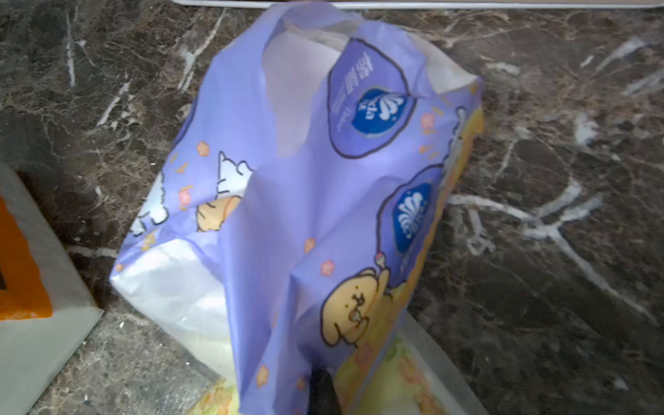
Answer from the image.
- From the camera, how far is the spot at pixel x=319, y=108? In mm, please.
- It's 102 millimetres away.
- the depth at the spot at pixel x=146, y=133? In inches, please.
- It's 8 inches away.
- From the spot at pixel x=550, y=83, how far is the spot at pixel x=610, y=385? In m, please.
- Roughly 0.13 metres in a straight line.
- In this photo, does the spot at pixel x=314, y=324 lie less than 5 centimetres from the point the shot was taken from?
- No.
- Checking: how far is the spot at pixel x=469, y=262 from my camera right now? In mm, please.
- 150 millimetres or so.
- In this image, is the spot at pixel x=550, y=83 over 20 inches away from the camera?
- No.
